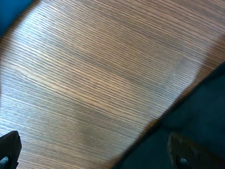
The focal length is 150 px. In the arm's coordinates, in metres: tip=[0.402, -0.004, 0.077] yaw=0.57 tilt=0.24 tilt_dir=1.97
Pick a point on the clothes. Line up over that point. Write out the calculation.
Clothes: pixel (216, 108)
Going straight down, the gripper lands at: (91, 97)
Gap right in the picture ≈ 0.158 m
Gap up in the picture ≈ -0.016 m
Picture right, in the arm's axes = (cos(yaw), sin(yaw)) = (cos(0.57), sin(0.57)) = (0.842, 0.540)
Picture up, in the arm's axes = (-sin(yaw), cos(yaw)) = (-0.540, 0.842)
Move = gap right · picture right + gap up · picture up = 0.158 · (0.842, 0.540) + (-0.016) · (-0.540, 0.842) = (0.142, 0.072) m
New position = tip + move = (0.402, -0.004) + (0.142, 0.072) = (0.544, 0.068) m
Length of the move = √(0.142² + 0.072²) = 0.159 m
Lined up already (within 0.02 m)? 0.159 ≥ 0.02, so no
